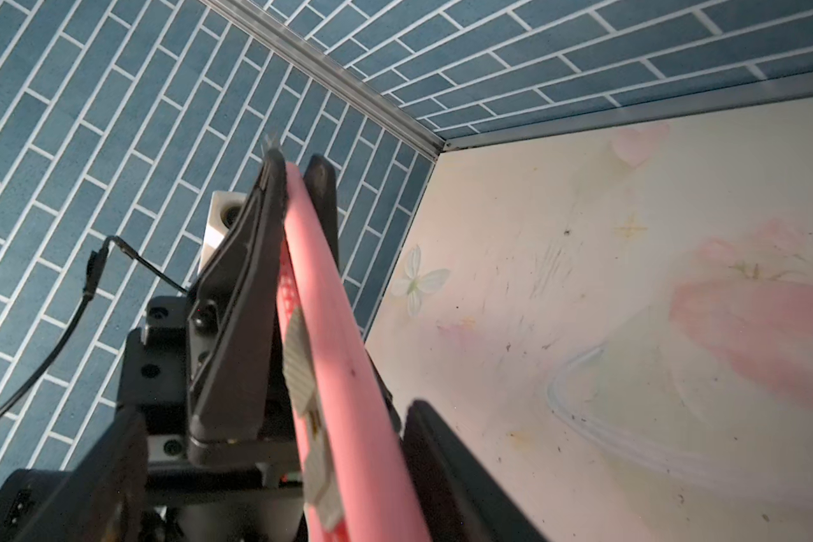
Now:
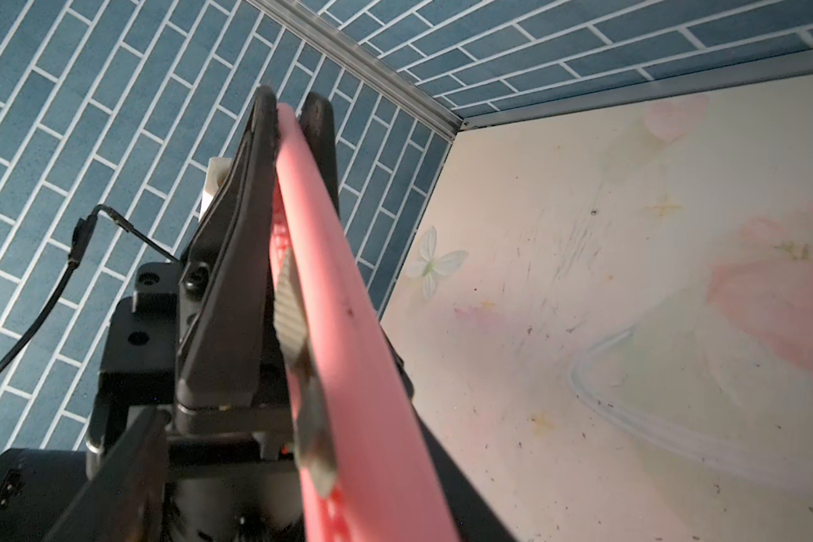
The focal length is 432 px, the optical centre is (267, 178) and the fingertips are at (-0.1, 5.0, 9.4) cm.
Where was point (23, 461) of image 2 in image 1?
[31, 481]
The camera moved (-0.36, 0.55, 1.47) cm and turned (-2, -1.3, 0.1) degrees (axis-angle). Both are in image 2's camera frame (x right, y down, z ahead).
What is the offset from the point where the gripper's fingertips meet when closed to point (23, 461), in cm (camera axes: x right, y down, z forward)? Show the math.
Match in image 1: (31, 481)
Lens distortion: small, but non-square pixels can throw off triangulation
Depth: about 17.6 cm
Right of the camera: about -10.1 cm
Down from the camera: about 10.8 cm
From the fingertips = (right, down, depth) - fingertips = (-10.1, 10.8, 17.6) - (-0.1, 5.0, 9.4) = (-10.0, 5.8, 8.2) cm
If I closed now, would that point be between the fingertips? no
